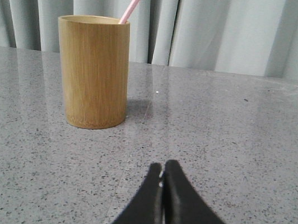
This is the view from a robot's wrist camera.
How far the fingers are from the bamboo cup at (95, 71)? 0.224 m.
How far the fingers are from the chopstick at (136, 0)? 0.281 m.
